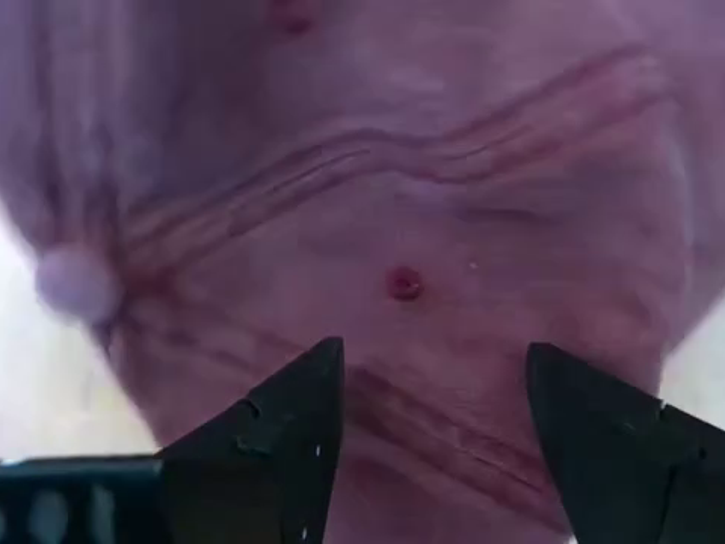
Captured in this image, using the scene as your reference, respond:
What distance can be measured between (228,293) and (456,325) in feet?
0.192

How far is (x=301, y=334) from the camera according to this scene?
0.123 metres

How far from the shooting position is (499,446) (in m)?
0.122

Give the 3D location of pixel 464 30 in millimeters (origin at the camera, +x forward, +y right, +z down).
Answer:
(145, 31, -72)

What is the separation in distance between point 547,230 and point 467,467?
68 millimetres

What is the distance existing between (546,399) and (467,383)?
0.031m

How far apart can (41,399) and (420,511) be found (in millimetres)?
96

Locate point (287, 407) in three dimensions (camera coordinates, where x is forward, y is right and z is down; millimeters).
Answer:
(72, -11, 20)

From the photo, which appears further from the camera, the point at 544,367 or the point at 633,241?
the point at 633,241

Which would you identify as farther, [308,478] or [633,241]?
[633,241]

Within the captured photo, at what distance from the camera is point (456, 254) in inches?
5.18

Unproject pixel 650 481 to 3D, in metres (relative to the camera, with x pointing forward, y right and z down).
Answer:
(0.063, 0.039, 0.029)

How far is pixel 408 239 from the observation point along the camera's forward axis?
13.1cm

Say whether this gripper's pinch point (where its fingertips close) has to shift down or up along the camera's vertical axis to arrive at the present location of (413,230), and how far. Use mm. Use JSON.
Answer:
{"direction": "up", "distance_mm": 31}

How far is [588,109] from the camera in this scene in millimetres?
143

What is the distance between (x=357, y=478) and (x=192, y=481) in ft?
0.295

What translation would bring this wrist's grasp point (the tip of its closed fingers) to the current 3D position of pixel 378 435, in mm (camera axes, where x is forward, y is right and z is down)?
(13, -14, 21)

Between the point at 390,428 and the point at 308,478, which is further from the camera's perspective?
the point at 390,428

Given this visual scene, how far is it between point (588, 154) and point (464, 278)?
0.182 ft

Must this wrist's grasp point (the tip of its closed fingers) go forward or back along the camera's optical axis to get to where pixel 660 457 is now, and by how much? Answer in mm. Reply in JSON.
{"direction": "back", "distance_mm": 47}

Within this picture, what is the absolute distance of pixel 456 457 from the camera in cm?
12.3

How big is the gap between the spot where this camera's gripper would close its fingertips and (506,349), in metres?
0.026

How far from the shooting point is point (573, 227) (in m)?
0.136

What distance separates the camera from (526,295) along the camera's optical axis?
0.130m

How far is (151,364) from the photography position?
0.123m
